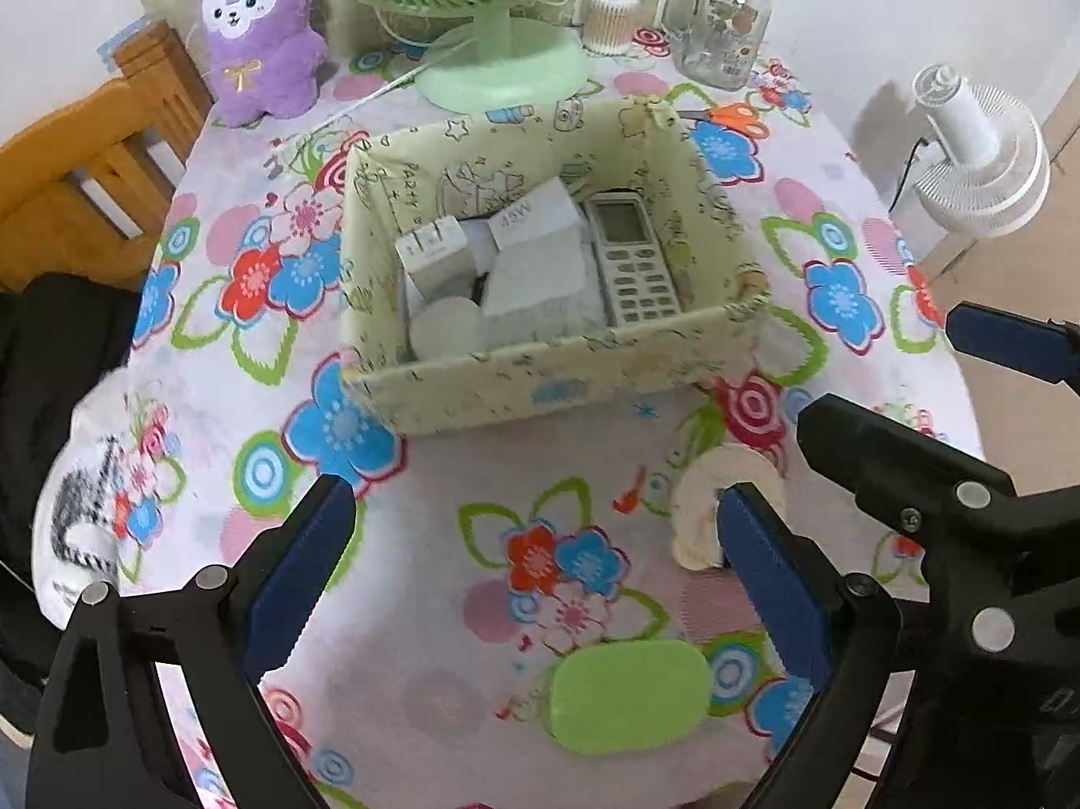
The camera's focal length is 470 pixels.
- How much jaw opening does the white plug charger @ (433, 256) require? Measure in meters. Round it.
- around 0.04 m
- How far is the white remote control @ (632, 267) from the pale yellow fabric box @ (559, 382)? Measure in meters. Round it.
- around 0.11 m
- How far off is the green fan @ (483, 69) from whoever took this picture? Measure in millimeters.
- around 382 mm
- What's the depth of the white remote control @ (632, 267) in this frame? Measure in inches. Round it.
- around 11 in
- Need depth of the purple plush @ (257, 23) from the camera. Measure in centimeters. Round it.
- around 30 cm
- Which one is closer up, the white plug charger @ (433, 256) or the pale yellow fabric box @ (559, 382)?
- the pale yellow fabric box
